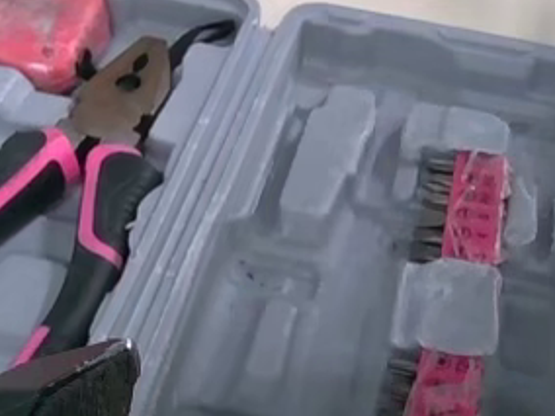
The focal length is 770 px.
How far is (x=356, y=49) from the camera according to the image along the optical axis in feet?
0.930

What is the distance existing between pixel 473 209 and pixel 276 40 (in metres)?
0.097

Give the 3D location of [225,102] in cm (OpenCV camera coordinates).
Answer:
(-1.6, -3.3, 25.5)

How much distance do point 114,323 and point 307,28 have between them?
5.42 inches

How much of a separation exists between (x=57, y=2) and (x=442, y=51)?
0.135 metres

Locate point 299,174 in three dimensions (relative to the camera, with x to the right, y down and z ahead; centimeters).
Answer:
(0.7, -1.0, 23.6)

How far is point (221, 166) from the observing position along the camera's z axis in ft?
0.768

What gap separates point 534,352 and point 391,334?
0.041m

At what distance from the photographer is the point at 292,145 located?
0.251 metres

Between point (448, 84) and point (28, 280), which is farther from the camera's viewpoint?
point (448, 84)

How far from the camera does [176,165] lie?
235mm

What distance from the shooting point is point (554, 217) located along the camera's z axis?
226 mm

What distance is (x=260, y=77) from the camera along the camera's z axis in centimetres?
26.5

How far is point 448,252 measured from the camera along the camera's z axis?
0.702ft

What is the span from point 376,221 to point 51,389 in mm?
172

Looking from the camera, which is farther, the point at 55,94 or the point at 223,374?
the point at 55,94

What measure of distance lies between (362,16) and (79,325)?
0.152 m

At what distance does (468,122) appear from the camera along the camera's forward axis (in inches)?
9.90

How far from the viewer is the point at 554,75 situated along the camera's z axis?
0.892 ft

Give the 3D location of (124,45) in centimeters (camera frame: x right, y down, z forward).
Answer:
(-5.5, -5.8, 29.3)

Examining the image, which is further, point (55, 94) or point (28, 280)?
point (55, 94)
